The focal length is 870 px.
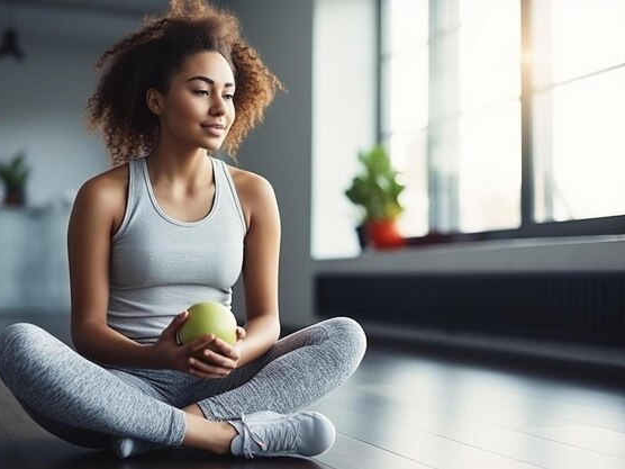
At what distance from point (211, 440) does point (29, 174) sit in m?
7.17

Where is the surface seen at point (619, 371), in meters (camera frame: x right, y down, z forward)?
(1.15, 0.51, 3.26)

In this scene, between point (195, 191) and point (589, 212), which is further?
point (589, 212)

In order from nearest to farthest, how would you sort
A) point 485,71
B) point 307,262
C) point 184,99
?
point 184,99, point 485,71, point 307,262

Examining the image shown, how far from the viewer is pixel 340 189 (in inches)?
224

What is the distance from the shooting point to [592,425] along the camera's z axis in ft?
6.85

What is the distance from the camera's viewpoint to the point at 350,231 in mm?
5757

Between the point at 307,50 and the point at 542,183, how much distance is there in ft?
7.09

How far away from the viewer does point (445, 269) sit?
4327 mm

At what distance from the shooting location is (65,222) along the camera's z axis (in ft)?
25.9

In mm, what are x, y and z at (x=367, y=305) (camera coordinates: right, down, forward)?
(319, 414, 5082)

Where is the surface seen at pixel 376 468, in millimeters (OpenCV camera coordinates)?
(116, 426, 1583)

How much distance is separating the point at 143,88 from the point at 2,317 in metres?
6.19

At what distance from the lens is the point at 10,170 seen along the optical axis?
791 centimetres

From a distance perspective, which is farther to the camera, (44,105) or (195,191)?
(44,105)

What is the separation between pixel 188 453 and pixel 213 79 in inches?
28.6

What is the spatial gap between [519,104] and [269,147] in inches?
93.5

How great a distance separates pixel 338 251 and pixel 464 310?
1.64 metres

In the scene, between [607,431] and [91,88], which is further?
[91,88]

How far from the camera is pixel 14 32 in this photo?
747 centimetres

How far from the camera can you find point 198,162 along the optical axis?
1.78 metres

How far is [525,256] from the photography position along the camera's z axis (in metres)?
3.73

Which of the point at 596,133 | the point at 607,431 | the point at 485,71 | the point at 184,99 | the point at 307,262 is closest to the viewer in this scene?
the point at 184,99
